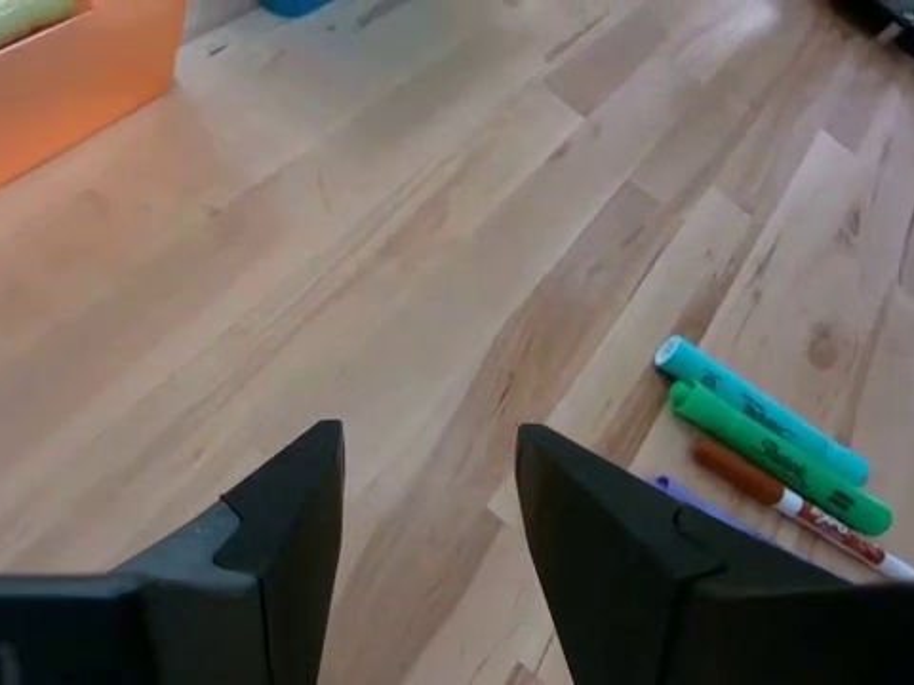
Work out how the tool tip must move in its own frame to touch the red marker located at [730, 467].
a. 16 cm to the left, 10 cm up, 16 cm forward b. 16 cm to the right, 10 cm up, 16 cm forward c. 16 cm to the right, 10 cm down, 16 cm forward d. 16 cm to the left, 10 cm down, 16 cm forward
c. 16 cm to the right, 10 cm down, 16 cm forward
What is the remaining forward travel for the fingers to reach the teal marker located at [682, 360]?
a. 12 cm b. 7 cm c. 19 cm
c. 19 cm
to reach the teal marker located at [682, 360] do the jaws go right?
a. No b. Yes
b. Yes
